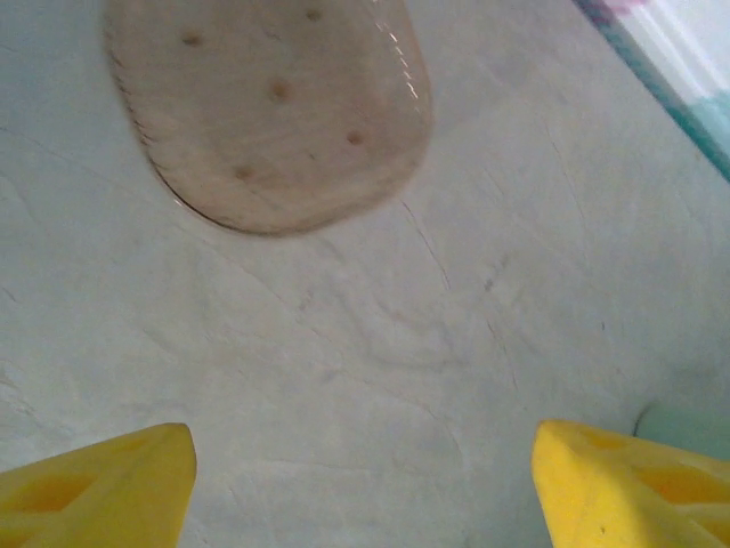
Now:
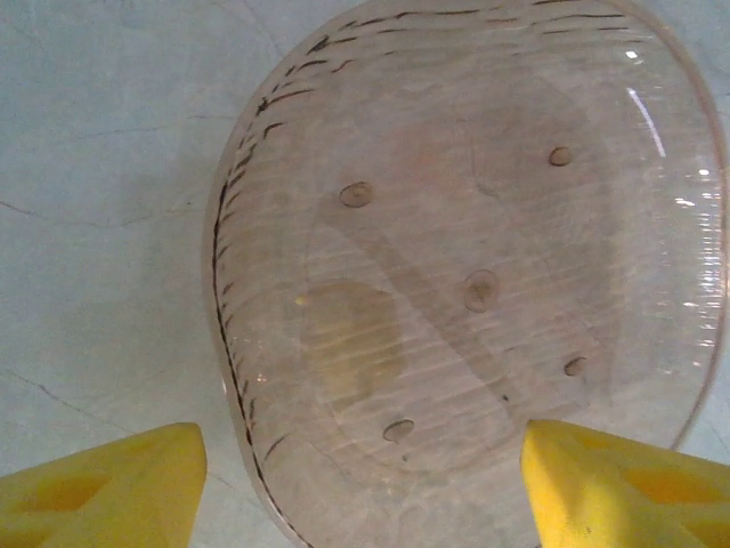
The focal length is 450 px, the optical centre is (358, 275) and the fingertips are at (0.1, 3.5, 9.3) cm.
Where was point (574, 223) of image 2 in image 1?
[333, 52]
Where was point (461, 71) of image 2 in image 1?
out of view
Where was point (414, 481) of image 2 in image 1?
[263, 207]
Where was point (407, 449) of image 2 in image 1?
[255, 187]
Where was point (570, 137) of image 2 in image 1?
[318, 4]
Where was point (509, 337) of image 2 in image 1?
[306, 120]
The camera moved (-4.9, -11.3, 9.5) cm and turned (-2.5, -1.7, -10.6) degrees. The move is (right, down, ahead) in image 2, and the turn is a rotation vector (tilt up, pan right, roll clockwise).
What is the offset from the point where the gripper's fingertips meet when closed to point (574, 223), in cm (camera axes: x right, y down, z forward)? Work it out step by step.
Same point in image 1: (333, 52)
Lens distortion: small
Corrected for the turn = (333, 52) rotated by (2.5, 1.7, 10.6) degrees = (390, 27)
Disparity in y = 27 - 223 = -196 px
Pixels from centre = 27 - 275 = -248 px
Depth = (focal length × move down - pixels from centre × move ahead) / disparity = (450 × (-11.3) - (-248) × 9.5) / (-196) = (-5085 - (-2356)) / (-196) = -2729 / (-196) = 13.9 cm
Right of the camera = (x - centre x) × depth / focal length = (574 - 358) × 13.9 / 450 = 6.7 cm
Down from the camera = (y - centre y) × depth / focal length = (223 - 275) × 13.9 / 450 = -1.6 cm
From the fingertips = (right, down, depth) - fingertips = (6.7, -1.6, 13.9) - (0.1, 3.5, 9.3) = (6.6, -5.1, 4.6) cm
Would closing now pinch that exact spot? no
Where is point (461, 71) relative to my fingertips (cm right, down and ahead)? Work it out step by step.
Same point in image 1: out of view, so can't triangulate
Depth by eye ≈ 11.7 cm
Right of the camera = (x - centre x) × depth / focal length = (461 - 358) × 11.7 / 450 = 2.7 cm
Down from the camera = (y - centre y) × depth / focal length = (71 - 275) × 11.7 / 450 = -5.3 cm
From the fingertips = (right, down, depth) - fingertips = (2.7, -5.3, 11.7) - (0.1, 3.5, 9.3) = (2.6, -8.8, 2.4) cm
Would closing now pinch that exact spot? no
